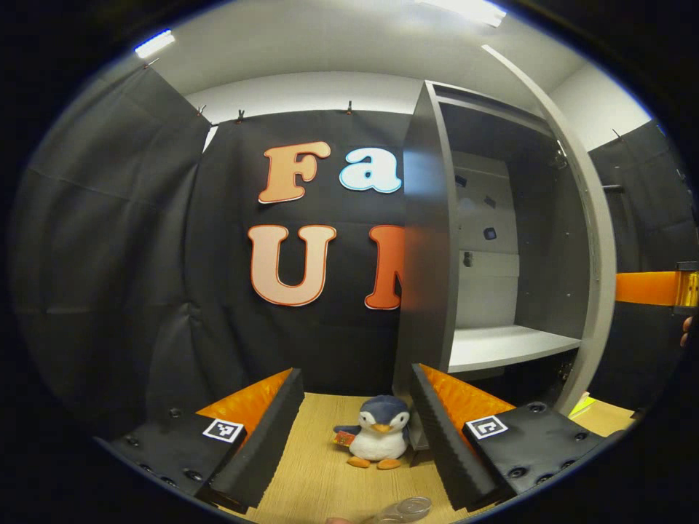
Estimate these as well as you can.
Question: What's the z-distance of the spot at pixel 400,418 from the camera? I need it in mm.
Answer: 332 mm from the camera.

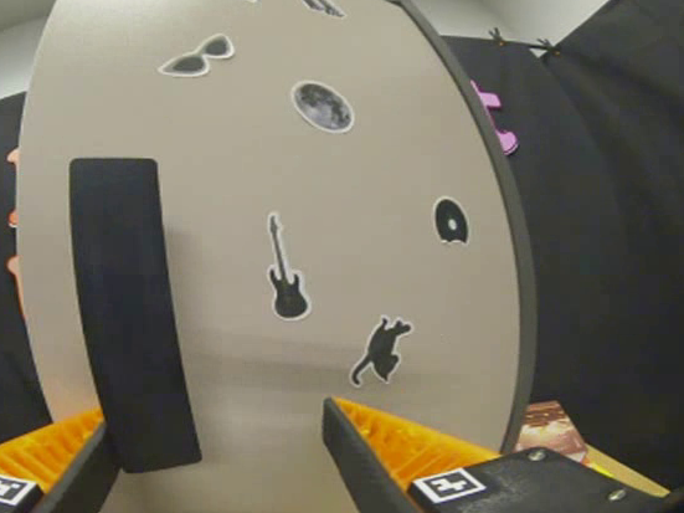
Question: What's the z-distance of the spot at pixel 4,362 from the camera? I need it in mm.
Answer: 681 mm from the camera.

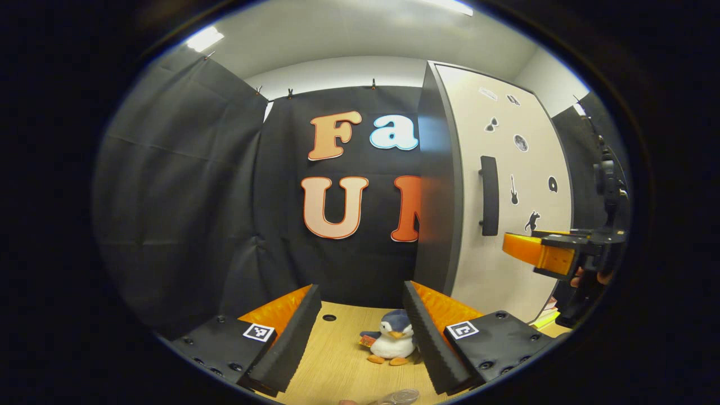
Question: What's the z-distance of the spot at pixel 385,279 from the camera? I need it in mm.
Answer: 724 mm from the camera.

